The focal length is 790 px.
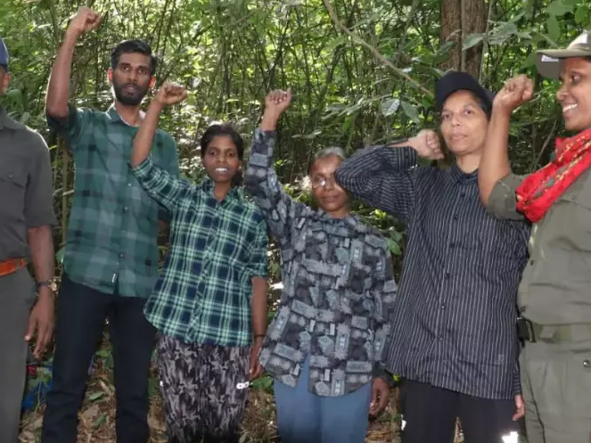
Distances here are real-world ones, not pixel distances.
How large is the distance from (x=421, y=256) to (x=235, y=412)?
4.04 ft

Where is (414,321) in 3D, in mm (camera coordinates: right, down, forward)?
(429, 362, 2939)

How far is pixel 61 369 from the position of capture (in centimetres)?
357

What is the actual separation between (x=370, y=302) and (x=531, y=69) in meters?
1.55

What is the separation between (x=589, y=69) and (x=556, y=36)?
43.6 inches

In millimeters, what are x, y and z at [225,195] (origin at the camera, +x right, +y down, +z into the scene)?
(-328, -122, 3695)

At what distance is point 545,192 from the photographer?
2345 millimetres

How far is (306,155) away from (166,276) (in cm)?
338

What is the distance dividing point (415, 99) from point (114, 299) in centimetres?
220

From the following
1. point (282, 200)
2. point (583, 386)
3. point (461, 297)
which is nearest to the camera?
point (583, 386)

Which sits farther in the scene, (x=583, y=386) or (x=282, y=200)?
(x=282, y=200)

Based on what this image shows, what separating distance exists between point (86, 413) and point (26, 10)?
2829mm

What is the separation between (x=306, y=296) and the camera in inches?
131

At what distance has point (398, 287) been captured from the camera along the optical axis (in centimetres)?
311

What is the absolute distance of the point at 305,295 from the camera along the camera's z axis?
3.32m

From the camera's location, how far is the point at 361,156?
3.15 m

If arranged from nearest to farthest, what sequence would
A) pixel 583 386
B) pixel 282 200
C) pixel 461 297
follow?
pixel 583 386, pixel 461 297, pixel 282 200

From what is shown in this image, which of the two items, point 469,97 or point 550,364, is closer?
point 550,364

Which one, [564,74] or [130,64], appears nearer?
[564,74]

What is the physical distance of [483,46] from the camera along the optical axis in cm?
411

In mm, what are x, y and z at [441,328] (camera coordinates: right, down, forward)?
(512, 376, 2856)

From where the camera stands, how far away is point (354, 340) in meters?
3.28

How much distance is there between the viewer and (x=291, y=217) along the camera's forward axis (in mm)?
3408
